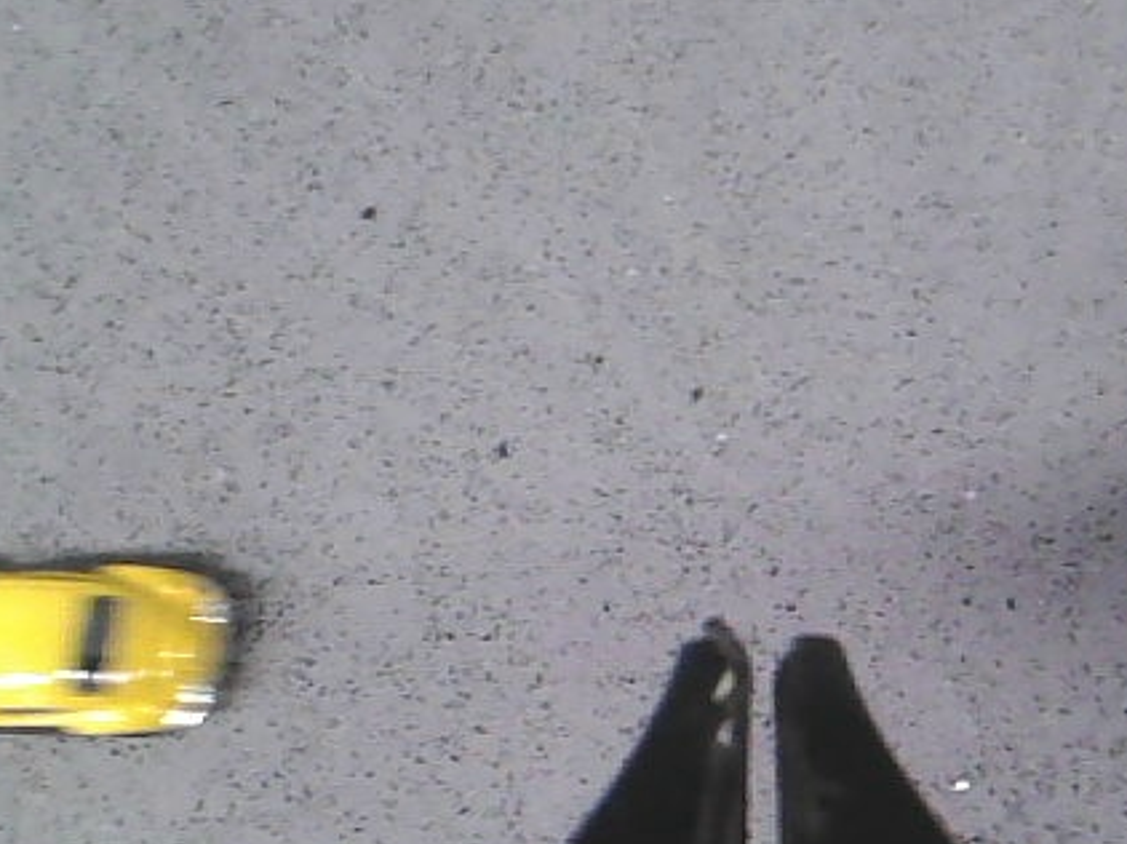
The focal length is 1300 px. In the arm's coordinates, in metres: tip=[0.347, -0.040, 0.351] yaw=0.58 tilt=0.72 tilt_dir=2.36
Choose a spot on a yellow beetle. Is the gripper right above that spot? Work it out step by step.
Yellow beetle: pixel (113, 647)
Where the gripper would land: (927, 802)
Gap right in the image: about -0.214 m
Gap up in the image: about 0.048 m
Image right, in the arm's axes = (cos(yaw), sin(yaw)) = (cos(0.58), sin(0.58)) = (0.836, 0.548)
Image up, in the arm's axes = (-sin(yaw), cos(yaw)) = (-0.548, 0.836)
Move = gap right * image right + gap up * image up = -0.214 * (0.836, 0.548) + 0.048 * (-0.548, 0.836) = (-0.205, -0.077) m
Target = tip + move = (0.347, -0.040) + (-0.205, -0.077) = (0.142, -0.117) m
Distance to move = sqrt((-0.205)^2 + (-0.077)^2) = 0.219 m
Lined up (within 0.02 m)? 0.219 >= 0.02, so no
